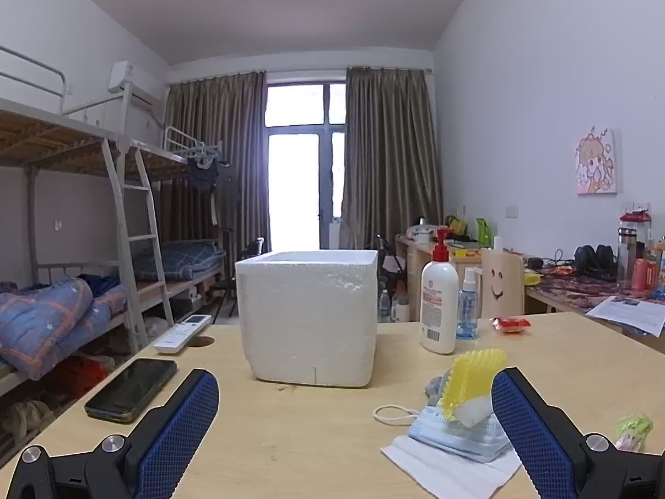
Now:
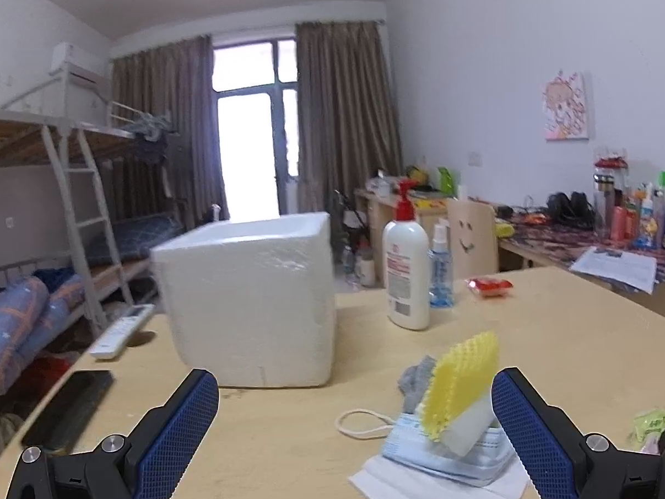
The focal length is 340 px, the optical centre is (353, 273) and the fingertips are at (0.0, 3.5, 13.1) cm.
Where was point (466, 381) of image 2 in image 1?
[476, 375]
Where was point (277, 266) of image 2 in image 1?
[338, 286]
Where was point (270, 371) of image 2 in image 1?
[321, 372]
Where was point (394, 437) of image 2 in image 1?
[418, 422]
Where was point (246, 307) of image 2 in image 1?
[309, 316]
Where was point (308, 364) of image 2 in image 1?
[354, 368]
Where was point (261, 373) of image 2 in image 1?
[314, 372]
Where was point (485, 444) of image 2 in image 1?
[488, 426]
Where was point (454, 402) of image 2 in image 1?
[465, 389]
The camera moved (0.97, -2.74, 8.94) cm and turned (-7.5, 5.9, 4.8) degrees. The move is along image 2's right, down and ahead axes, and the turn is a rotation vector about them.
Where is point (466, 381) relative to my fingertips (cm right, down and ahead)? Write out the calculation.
In image 1: (476, 375)
Lens distortion: small
Without the rotation = (476, 375) rotated by (7.5, -5.9, -4.8) degrees = (441, 317)
Disparity in y = 317 − 381 = -64 px
Pixels from centre = 317 − 273 = 44 px
Depth = (focal length × move down − pixels from centre × move ahead) / disparity = (340 × (-2.74) − 44 × 8.94) / (-64) = (-931.6 − 393.36) / (-64) = -1324.96 / (-64) = 20.7 cm
Right of the camera ≈ 7.4 cm
Down from the camera ≈ 7.0 cm
Offset = (right, down, depth) − fingertips = (7.4, 7.0, 20.7) − (0.0, 3.5, 13.1) = (7.4, 3.5, 7.6) cm
Is that point where the fingertips would close? no
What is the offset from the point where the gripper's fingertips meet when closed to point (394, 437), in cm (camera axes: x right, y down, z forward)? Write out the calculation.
In image 1: (418, 422)
Lens distortion: large, but it mostly cancels out here
Without the rotation = (418, 422) rotated by (7.5, -5.9, -4.8) degrees = (390, 366)
Disparity in y = 366 − 437 = -71 px
Pixels from centre = 366 − 273 = 93 px
Depth = (focal length × move down − pixels from centre × move ahead) / disparity = (340 × (-2.74) − 93 × 8.94) / (-71) = (-931.6 − 831.42) / (-71) = -1763.02 / (-71) = 24.8 cm
Right of the camera ≈ 3.2 cm
Down from the camera ≈ 13.1 cm
Offset = (right, down, depth) − fingertips = (3.2, 13.1, 24.8) − (0.0, 3.5, 13.1) = (3.2, 9.6, 11.7) cm
Is that point where the fingertips would close? no
